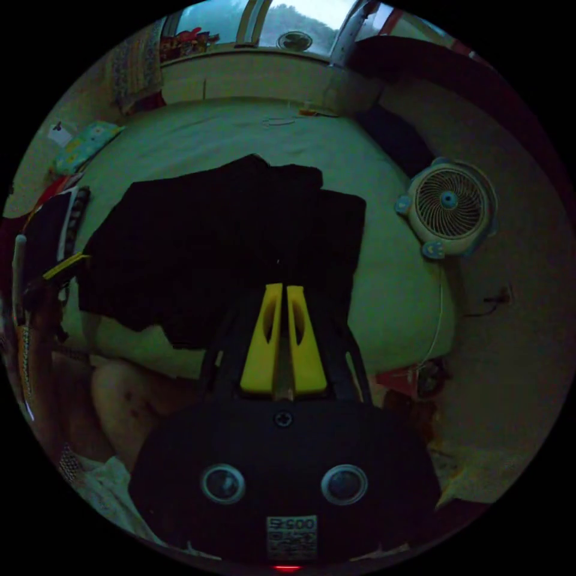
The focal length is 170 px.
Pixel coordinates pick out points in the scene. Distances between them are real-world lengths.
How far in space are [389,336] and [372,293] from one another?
0.120m

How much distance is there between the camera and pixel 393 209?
518 millimetres

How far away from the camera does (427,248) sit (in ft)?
1.405

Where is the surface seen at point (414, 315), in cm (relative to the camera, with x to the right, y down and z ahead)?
(35.5, 6.7, 39.9)

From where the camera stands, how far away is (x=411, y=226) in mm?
492

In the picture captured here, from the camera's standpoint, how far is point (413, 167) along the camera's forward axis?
64.8cm

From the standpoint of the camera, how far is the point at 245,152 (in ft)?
1.621

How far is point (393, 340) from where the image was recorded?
0.373 m

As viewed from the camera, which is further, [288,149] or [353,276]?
[288,149]

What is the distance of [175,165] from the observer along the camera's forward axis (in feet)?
1.384

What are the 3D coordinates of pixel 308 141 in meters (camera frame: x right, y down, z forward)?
(0.086, -0.696, 0.594)

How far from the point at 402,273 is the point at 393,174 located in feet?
1.984

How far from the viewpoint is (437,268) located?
1.537 feet

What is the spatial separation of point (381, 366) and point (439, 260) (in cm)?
47.3

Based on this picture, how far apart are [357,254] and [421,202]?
1.155 ft

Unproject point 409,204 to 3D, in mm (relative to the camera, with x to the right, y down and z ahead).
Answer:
(423, -311, 460)

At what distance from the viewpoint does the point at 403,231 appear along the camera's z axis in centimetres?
48.7

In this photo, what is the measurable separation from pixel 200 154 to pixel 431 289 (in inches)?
37.71

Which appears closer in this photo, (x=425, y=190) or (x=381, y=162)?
(x=425, y=190)

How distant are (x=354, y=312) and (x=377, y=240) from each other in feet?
0.794
